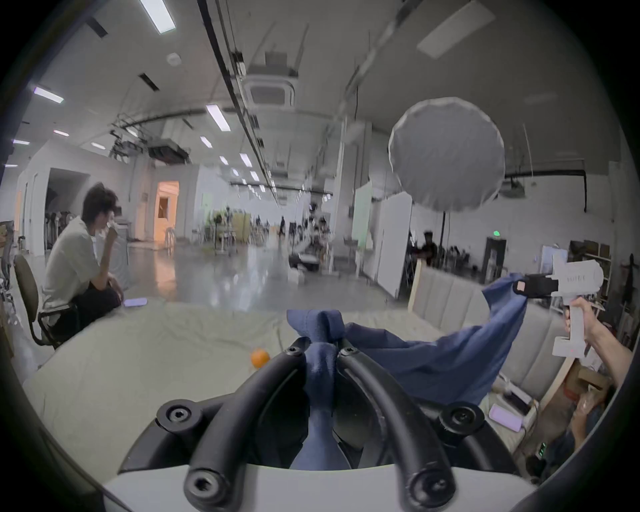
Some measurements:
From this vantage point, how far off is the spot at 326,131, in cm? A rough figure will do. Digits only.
614
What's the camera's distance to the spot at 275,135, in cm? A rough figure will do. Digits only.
666
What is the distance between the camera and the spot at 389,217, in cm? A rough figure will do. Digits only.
338
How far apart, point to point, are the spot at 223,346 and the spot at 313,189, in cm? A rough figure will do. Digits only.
702
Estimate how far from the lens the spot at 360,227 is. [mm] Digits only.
4302
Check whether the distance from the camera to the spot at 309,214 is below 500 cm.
Yes
